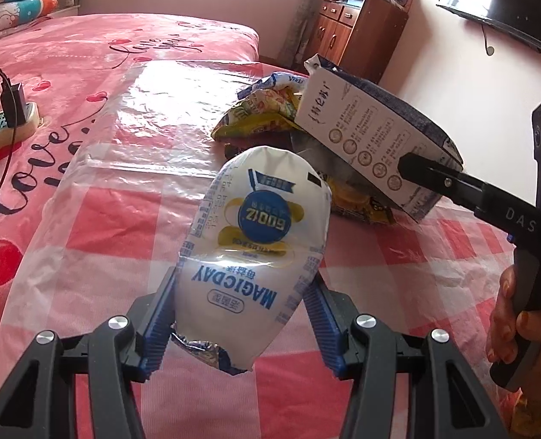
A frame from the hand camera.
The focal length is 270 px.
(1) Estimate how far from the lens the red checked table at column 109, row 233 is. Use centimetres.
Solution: 14.1 cm
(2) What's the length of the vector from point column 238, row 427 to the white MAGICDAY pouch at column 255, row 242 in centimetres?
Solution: 9.2 cm
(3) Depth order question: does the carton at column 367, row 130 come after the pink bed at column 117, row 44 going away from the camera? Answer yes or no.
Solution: no
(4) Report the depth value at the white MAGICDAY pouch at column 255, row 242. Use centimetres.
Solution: 10.3 cm
